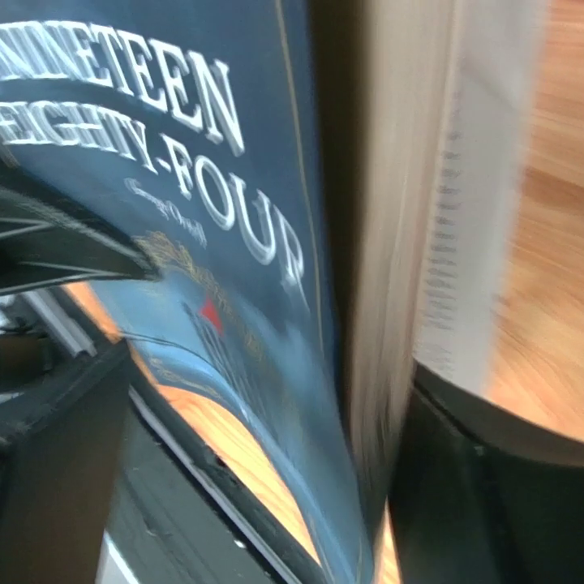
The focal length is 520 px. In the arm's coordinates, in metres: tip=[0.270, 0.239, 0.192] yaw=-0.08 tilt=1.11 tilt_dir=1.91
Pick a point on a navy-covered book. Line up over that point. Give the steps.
Navy-covered book: pixel (140, 98)
Where the gripper would land: (458, 340)
Gap right in the image ≈ 0.010 m (measured parallel to the ground, though from here the point appears left of the landing spot)
Gap up in the image ≈ 0.055 m
Image right, in the arm's axes = (cos(yaw), sin(yaw)) = (cos(-0.08), sin(-0.08)) = (0.997, -0.080)
Image up, in the arm's axes = (-sin(yaw), cos(yaw)) = (0.080, 0.997)
Move = gap right · image right + gap up · image up = 0.010 · (0.997, -0.080) + 0.055 · (0.080, 0.997) = (0.014, 0.054) m
New position = tip + move = (0.270, 0.239) + (0.014, 0.054) = (0.284, 0.293) m
Distance to move = √(0.014² + 0.054²) = 0.056 m
Lined up before moving (within 0.02 m)? 0.056 ≥ 0.02, so no
